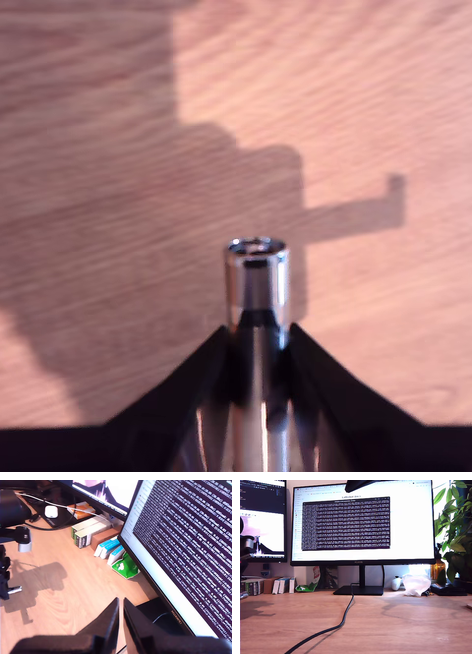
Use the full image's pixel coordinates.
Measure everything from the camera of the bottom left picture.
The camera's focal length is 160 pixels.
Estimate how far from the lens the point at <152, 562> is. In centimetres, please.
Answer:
Maybe 40.4 centimetres.
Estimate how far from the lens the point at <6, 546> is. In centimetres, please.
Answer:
Maybe 52.0 centimetres.
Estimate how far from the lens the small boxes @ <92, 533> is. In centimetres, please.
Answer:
Maybe 59.8 centimetres.
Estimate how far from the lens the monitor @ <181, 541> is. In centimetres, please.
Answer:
Maybe 32.9 centimetres.
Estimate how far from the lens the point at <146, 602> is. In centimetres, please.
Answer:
Maybe 50.5 centimetres.
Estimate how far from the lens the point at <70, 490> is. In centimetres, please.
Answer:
Maybe 58.9 centimetres.
